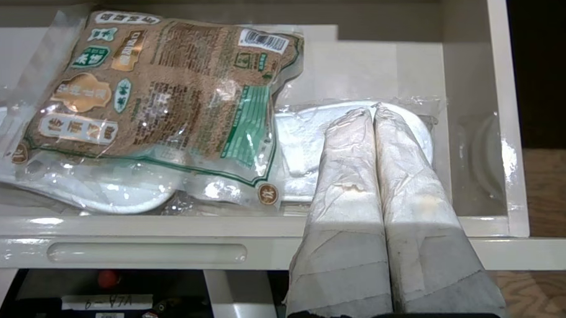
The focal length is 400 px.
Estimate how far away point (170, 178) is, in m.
0.39
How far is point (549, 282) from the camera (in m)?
0.82
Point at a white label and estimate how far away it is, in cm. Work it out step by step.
Location: (270, 43)
Endpoints: (240, 37), (287, 45)
Size in pixels = sqrt((287 - 240)^2 + (45 - 37)^2) = 48 px
Physical size ≈ 5.3 cm
Depth = focal length * physical size / size in pixels = 400 * 5.3 / 48 = 44.2 cm
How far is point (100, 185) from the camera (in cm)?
39.8
